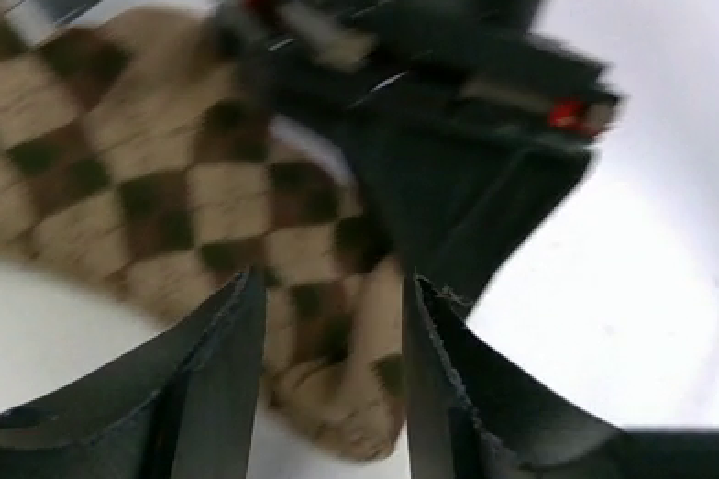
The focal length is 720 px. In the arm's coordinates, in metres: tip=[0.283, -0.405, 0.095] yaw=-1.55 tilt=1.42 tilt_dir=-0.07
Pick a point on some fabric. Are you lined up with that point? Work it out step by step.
Fabric: pixel (99, 155)
Where the gripper would land if lowered vertically: (203, 379)
Gap right in the image ≈ -0.042 m
Gap up in the image ≈ 0.062 m
Image right, in the arm's axes = (cos(yaw), sin(yaw)) = (cos(-1.55), sin(-1.55)) = (0.021, -1.000)
Image up, in the arm's axes = (-sin(yaw), cos(yaw)) = (1.000, 0.021)
Move = gap right × image right + gap up × image up = -0.042 × (0.021, -1.000) + 0.062 × (1.000, 0.021) = (0.061, 0.043) m
Goal = tip + move = (0.283, -0.405) + (0.061, 0.043) = (0.344, -0.362) m
Length of the move = √(0.061² + 0.043²) = 0.075 m
Lined up (within 0.02 m)? 0.075 ≥ 0.02, so no
